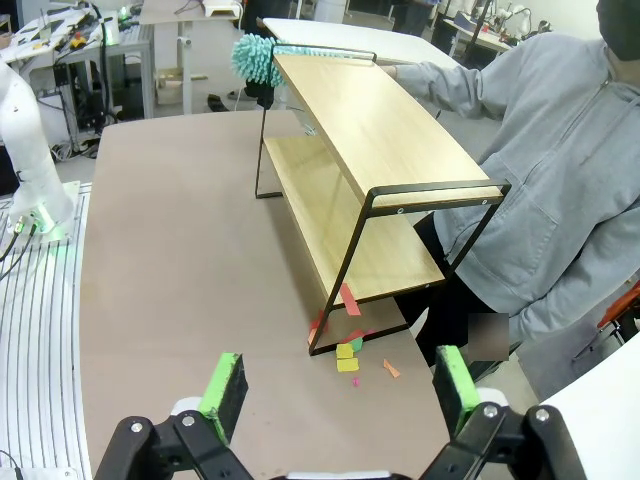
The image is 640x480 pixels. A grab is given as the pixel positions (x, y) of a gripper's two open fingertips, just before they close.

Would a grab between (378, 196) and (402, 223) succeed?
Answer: No

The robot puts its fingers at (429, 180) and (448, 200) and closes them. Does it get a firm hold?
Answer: Yes

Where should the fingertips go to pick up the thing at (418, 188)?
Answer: [[430, 180], [446, 199]]

